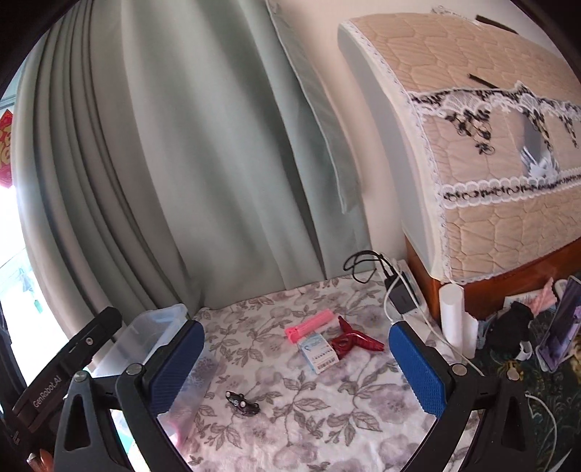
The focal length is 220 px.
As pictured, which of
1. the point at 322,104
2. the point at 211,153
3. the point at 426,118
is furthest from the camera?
the point at 211,153

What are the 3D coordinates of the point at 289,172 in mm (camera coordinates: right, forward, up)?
(-11, 440, 172)

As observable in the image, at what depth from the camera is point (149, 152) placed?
0.412m

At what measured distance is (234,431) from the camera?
279 mm

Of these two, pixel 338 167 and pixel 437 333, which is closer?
pixel 437 333

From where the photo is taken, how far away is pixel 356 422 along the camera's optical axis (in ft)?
0.783

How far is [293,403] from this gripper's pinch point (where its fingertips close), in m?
0.269

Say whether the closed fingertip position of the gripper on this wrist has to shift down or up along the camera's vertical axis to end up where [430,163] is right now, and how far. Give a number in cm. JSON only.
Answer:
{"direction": "up", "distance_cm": 16.3}

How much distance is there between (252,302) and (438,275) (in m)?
0.490

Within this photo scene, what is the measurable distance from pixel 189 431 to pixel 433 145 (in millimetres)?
623

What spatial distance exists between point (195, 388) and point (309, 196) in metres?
0.459

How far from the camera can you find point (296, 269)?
1.823ft

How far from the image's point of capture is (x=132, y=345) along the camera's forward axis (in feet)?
1.307

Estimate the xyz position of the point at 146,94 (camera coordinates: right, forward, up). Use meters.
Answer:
(-0.362, 0.346, 0.395)

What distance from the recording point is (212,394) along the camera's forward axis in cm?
37.1

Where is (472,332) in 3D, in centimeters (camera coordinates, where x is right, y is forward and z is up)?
(29.7, 26.7, -12.8)

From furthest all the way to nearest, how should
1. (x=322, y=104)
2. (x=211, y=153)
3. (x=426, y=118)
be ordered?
(x=211, y=153), (x=322, y=104), (x=426, y=118)

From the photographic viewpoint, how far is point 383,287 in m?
0.482

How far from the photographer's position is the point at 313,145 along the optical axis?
1.294 feet

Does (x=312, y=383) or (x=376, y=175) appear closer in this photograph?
(x=312, y=383)

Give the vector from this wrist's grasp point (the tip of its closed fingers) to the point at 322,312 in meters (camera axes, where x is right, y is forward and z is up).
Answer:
(0.058, 0.334, -0.084)

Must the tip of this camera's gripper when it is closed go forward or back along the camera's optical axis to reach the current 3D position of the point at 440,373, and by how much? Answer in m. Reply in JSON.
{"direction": "back", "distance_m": 0.069}

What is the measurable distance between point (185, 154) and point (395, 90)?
1.433 ft

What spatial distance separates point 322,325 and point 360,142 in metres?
0.401

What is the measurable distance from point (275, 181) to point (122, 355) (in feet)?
1.720

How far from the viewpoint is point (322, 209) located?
1.525 ft

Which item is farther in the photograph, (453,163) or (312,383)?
(312,383)
